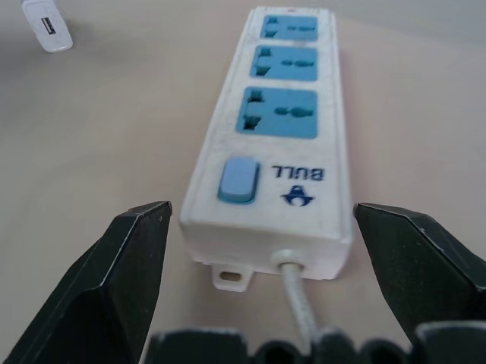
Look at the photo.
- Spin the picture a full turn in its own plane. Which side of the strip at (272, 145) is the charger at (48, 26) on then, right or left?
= left
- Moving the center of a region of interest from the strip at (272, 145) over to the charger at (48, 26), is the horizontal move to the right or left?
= left
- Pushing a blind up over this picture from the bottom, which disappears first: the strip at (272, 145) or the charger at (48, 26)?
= the strip
